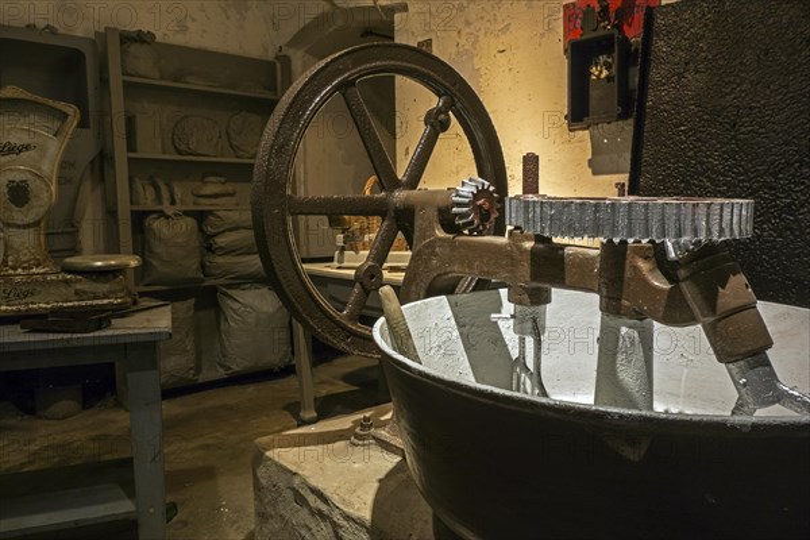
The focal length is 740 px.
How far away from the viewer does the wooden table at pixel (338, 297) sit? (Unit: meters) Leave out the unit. 3.31
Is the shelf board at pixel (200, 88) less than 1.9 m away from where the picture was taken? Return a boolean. false
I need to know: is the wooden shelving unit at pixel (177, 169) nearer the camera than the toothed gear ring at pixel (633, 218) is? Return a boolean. false
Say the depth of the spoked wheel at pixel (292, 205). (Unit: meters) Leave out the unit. 1.90
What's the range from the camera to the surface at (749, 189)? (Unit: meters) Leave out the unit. 1.84
